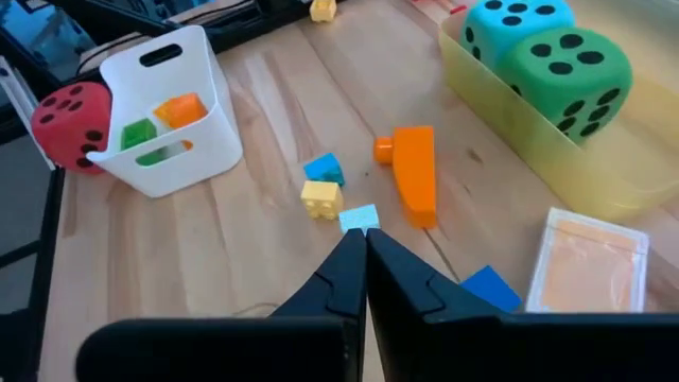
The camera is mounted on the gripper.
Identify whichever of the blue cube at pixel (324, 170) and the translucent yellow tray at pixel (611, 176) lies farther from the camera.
the blue cube
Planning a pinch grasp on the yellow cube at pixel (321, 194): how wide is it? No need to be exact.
approximately 38 mm
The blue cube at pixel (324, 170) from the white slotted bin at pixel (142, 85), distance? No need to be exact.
approximately 315 mm
